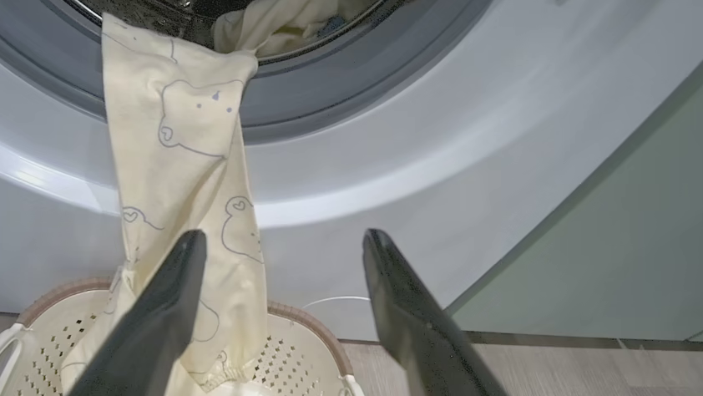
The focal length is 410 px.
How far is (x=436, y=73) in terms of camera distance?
261 mm

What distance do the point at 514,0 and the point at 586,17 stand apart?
0.140 ft

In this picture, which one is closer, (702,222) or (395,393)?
(702,222)

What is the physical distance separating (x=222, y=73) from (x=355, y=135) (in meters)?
0.10

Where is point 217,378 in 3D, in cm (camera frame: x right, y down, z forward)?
(-15.1, 20.6, 45.3)

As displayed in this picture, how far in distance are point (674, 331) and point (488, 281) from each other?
37.1 centimetres

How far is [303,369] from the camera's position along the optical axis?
0.41 metres

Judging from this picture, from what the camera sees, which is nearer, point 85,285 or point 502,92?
point 502,92

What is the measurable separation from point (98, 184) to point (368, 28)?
22.9 cm

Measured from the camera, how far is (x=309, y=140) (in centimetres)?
29.1

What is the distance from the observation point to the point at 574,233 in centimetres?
38.5

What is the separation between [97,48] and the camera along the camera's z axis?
0.26 metres

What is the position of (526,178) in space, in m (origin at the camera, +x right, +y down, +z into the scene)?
(0.126, -0.014, 0.321)

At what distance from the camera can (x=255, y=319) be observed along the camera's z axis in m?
0.40

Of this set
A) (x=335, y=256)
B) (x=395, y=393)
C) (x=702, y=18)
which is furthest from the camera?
(x=395, y=393)

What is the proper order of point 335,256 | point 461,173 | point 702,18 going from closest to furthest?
1. point 702,18
2. point 461,173
3. point 335,256

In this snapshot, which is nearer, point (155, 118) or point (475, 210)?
point (155, 118)

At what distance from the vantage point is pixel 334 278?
1.325ft

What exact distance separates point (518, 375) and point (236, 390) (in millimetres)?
399

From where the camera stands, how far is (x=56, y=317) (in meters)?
0.34

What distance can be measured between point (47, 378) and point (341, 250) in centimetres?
30.9

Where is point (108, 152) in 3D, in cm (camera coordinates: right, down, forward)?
(-17.4, -3.2, 27.0)

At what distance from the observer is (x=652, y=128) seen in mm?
297
